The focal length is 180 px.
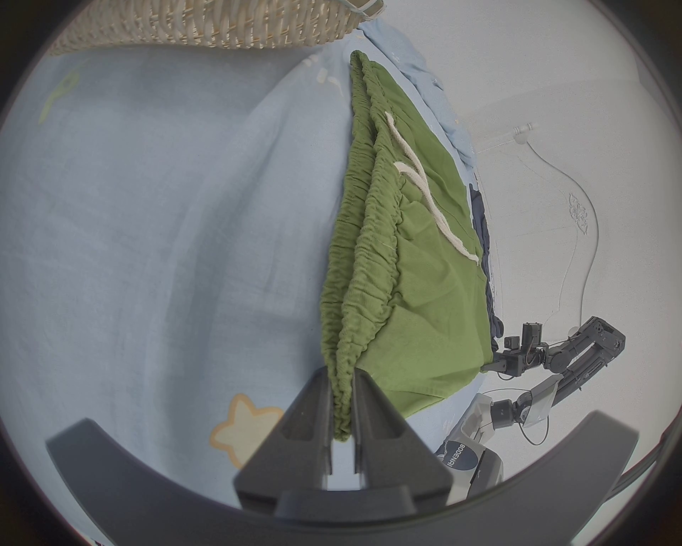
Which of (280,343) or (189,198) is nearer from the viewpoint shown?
(189,198)

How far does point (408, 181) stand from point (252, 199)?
116 millimetres

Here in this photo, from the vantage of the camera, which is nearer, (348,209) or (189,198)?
(189,198)

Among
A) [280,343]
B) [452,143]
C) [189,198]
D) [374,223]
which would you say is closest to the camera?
[189,198]

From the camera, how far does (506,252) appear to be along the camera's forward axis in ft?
2.509

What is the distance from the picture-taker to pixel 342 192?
112 mm

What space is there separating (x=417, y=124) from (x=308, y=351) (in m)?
0.244

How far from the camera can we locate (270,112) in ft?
0.275

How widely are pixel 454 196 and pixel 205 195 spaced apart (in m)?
0.267

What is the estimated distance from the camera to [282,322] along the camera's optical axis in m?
0.081

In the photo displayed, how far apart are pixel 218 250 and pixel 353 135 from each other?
123mm

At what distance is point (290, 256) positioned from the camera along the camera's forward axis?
8.7 cm

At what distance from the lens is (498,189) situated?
2.746ft

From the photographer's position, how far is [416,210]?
5.32 inches

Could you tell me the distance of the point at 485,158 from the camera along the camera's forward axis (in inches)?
35.95

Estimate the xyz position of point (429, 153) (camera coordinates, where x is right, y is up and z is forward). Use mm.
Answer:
(103, 138, 177)

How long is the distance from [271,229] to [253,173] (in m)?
0.029

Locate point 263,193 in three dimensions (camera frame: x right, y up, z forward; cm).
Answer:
(-3.7, 3.8, 8.0)

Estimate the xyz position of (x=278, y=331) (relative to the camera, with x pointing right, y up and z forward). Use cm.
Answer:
(-2.8, -2.6, 7.9)

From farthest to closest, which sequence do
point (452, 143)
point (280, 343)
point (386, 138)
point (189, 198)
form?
point (452, 143) → point (386, 138) → point (280, 343) → point (189, 198)

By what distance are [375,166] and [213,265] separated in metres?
0.110

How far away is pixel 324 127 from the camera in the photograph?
11.1 cm

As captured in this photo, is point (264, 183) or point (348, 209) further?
point (348, 209)
